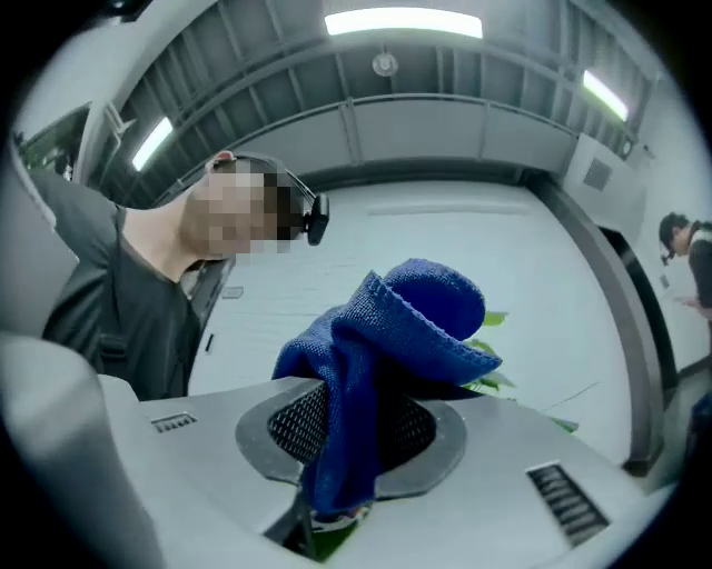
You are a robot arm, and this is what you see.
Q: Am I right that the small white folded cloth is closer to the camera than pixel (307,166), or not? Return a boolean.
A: I can't see the small white folded cloth here.
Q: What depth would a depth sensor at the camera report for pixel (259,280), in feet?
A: approx. 4.6 feet
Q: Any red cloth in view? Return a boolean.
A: false
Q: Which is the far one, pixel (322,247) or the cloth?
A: pixel (322,247)
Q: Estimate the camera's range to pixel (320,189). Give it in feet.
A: approx. 6.8 feet
